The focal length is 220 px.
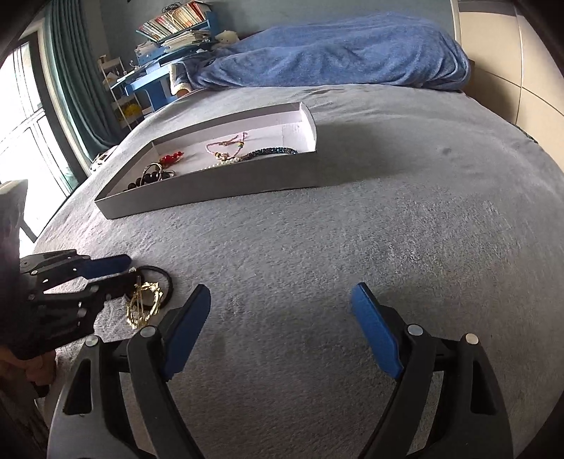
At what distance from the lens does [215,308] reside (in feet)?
0.43

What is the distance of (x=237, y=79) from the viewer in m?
0.79

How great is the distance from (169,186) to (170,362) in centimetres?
18.2

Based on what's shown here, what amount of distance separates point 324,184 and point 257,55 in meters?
0.94

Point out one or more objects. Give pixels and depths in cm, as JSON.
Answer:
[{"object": "grey fleece blanket", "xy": [405, 230], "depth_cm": 14.7}]

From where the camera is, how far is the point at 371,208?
6.67 inches

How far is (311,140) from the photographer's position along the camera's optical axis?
8.73 inches

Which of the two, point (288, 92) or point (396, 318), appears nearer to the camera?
point (396, 318)

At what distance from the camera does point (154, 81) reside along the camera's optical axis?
113.8 cm

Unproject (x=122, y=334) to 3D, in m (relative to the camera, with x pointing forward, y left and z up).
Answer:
(0.121, 0.120, -0.078)

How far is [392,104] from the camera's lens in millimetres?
388

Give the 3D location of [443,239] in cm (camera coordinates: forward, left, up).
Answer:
(13.3, -12.8, -0.5)

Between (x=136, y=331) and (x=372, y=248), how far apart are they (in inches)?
7.15

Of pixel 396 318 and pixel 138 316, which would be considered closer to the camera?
pixel 396 318

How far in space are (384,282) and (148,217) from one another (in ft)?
0.80

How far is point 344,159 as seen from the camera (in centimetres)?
23.1

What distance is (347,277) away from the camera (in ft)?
0.43

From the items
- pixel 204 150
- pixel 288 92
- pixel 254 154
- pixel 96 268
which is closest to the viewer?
pixel 96 268
